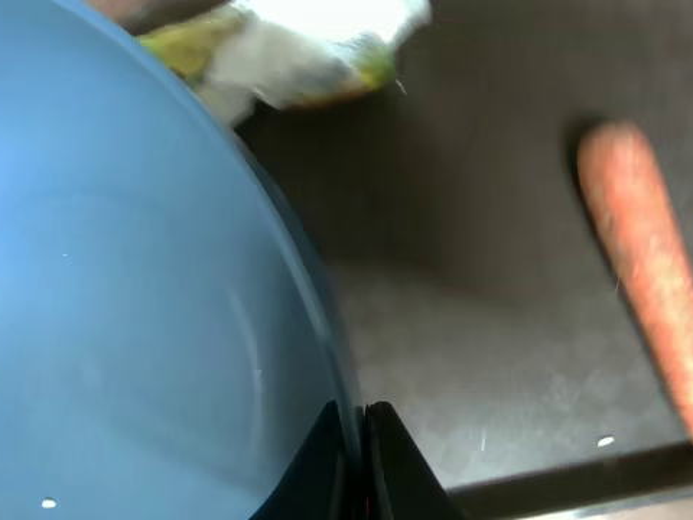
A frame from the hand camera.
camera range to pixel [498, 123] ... 22.0 cm
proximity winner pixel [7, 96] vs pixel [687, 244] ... pixel [7, 96]
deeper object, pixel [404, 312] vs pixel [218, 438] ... pixel [404, 312]
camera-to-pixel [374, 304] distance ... 22.3 cm
